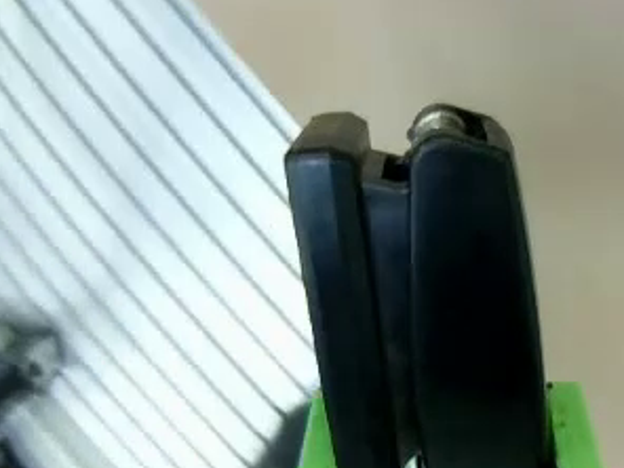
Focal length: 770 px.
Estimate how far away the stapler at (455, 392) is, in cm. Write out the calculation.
Real span ≈ 3.4 cm
Endpoints: (325, 413), (544, 379)
Span in pixels = √((544 − 325)² + (413 − 379)²) = 222 px
Distance from the camera = focal length × real span / span in pixels = 770 × 3.4 / 222 = 11.8 cm
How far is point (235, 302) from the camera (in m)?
0.513
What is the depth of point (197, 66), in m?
0.460
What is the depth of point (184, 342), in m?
0.537
